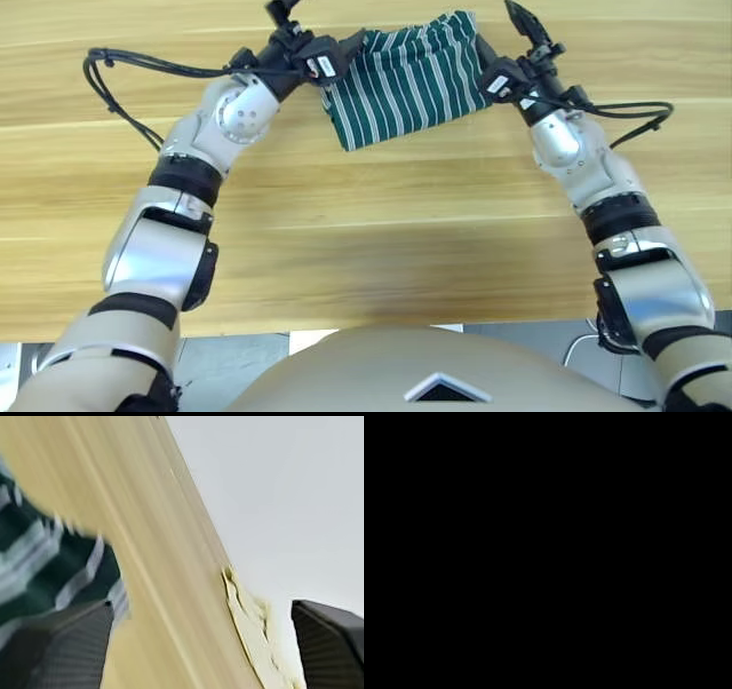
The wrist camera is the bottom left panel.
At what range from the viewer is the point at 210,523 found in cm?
62.2

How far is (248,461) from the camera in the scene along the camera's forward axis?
0.598 metres

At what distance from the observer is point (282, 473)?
0.590 meters

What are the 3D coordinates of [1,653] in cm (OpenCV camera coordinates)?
(-3.3, 1.9, 6.4)

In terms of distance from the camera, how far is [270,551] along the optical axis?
604 mm

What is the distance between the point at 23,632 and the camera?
69 mm

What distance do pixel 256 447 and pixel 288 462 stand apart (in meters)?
0.056

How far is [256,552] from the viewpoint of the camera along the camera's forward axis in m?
0.609

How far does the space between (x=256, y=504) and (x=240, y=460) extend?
7.5 centimetres

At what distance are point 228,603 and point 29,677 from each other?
0.489m

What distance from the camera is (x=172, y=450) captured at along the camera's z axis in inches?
23.53

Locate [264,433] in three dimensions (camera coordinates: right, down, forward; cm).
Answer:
(12.7, -18.4, 58.7)

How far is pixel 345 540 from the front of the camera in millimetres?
580

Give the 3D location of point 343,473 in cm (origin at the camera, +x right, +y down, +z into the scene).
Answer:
(24.3, -11.8, 57.3)

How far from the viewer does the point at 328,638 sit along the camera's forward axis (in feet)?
0.248
